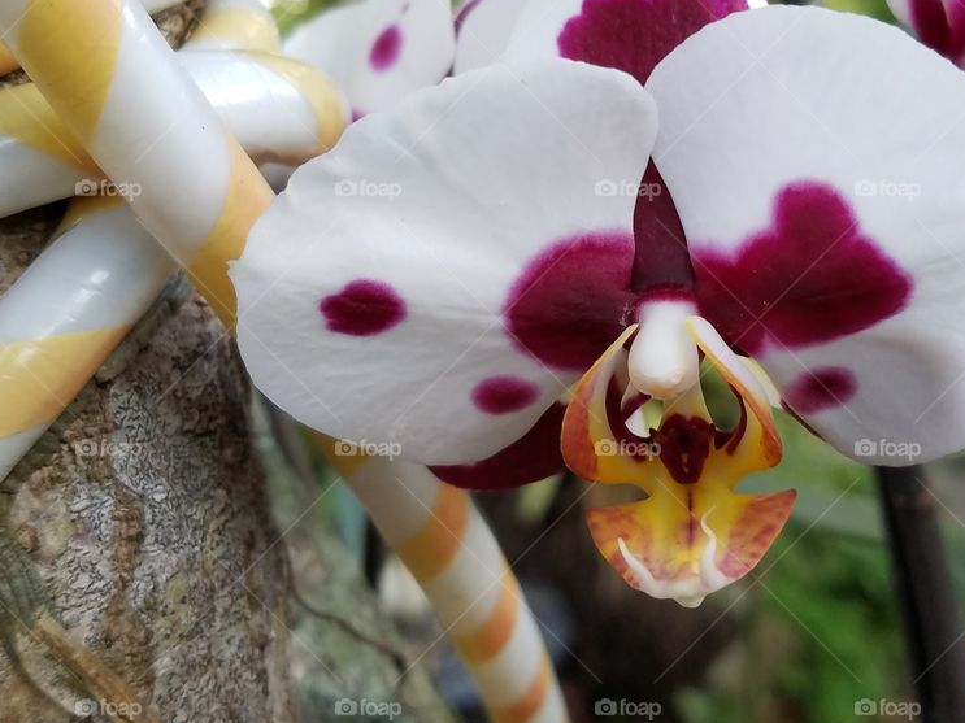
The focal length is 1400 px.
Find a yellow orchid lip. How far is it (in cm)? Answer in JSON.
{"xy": [678, 475], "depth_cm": 15.8}
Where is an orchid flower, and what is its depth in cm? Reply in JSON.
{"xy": [673, 255], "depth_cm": 16.1}
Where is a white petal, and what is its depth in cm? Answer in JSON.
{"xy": [874, 229], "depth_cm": 14.8}
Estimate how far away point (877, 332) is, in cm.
15.4
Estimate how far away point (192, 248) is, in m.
0.148
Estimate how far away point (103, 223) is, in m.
0.153
